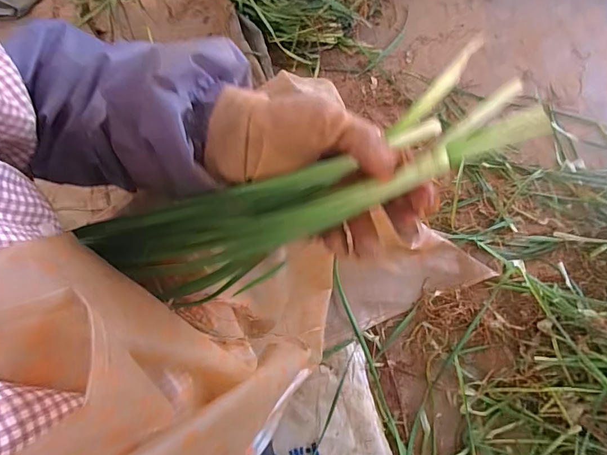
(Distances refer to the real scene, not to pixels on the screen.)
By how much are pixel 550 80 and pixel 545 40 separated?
0.338 feet

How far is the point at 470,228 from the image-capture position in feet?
2.585

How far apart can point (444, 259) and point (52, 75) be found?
67.2 cm

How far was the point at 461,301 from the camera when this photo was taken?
735 millimetres

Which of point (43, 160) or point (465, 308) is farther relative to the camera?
point (465, 308)

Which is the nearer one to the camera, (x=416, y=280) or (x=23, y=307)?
(x=23, y=307)

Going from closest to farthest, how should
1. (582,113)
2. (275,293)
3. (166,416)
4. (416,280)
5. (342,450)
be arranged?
1. (166,416)
2. (275,293)
3. (342,450)
4. (416,280)
5. (582,113)

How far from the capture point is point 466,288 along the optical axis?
74.6 cm

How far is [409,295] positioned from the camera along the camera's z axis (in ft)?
2.467

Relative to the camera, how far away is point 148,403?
0.264 meters

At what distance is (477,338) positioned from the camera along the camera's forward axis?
0.727 metres

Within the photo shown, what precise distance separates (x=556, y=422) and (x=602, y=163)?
0.526 m

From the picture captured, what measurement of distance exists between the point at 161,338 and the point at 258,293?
14.3 centimetres

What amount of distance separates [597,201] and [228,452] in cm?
81.1

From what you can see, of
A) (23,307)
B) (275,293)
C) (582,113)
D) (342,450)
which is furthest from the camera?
(582,113)

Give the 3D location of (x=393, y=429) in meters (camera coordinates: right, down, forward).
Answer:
(0.151, 0.337, 0.687)

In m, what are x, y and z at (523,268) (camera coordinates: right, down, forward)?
(0.407, 0.076, 0.745)

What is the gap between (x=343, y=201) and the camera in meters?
0.274

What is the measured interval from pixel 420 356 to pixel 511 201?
358mm

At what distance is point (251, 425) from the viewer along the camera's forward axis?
398 millimetres

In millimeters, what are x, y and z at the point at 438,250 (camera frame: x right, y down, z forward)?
(257, 43, 771)

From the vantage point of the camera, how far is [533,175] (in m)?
0.807
